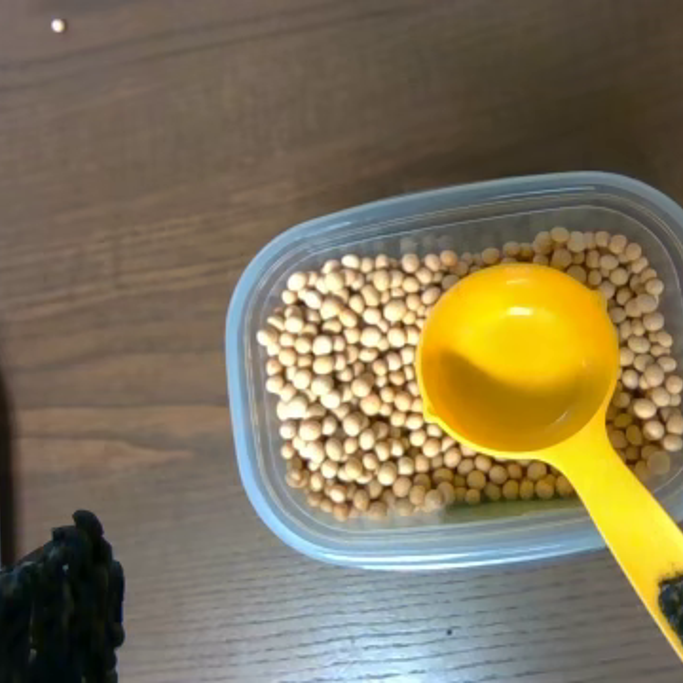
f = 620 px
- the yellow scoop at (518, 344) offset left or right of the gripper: right 4.0 centimetres
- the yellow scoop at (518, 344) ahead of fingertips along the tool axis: 12.3 centimetres
